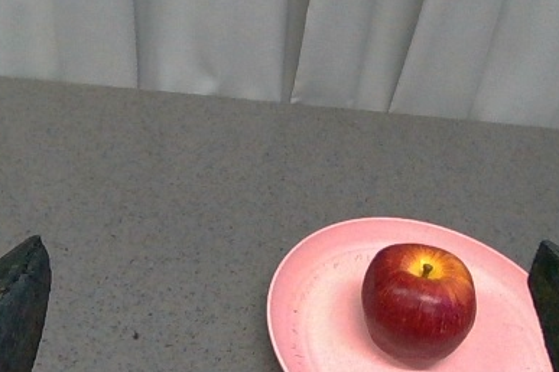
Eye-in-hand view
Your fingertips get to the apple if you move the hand 0.113 metres right, 0.203 metres down and 0.207 metres forward.
